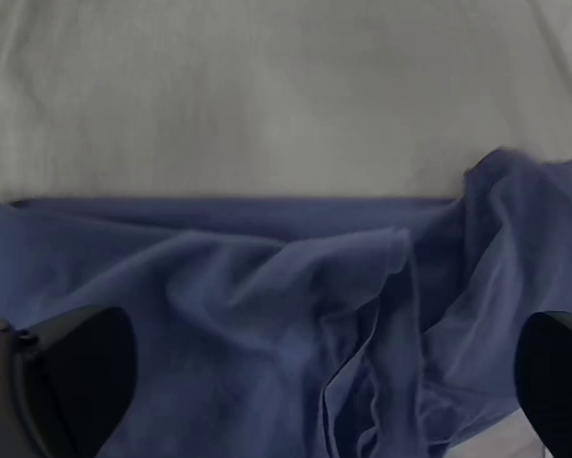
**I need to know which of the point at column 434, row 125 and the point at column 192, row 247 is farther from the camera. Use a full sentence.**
Comparing the point at column 434, row 125 with the point at column 192, row 247, the object at greater depth is the point at column 434, row 125.

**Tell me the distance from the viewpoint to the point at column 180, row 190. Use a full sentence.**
The distance between the lens and the point at column 180, row 190 is 17.5 cm.

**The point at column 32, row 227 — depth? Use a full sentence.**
The point at column 32, row 227 appears at a camera distance of 15.0 cm.

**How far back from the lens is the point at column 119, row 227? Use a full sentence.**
In camera coordinates, the point at column 119, row 227 has a depth of 16.1 cm.

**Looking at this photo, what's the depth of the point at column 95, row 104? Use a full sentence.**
Looking through the camera, the point at column 95, row 104 is about 17.1 cm away.

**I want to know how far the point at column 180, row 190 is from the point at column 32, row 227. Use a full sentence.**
Going straight from the point at column 180, row 190 to the point at column 32, row 227 covers 7.9 cm.

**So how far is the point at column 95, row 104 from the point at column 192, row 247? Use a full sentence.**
The distance of the point at column 95, row 104 from the point at column 192, row 247 is about 9.6 cm.

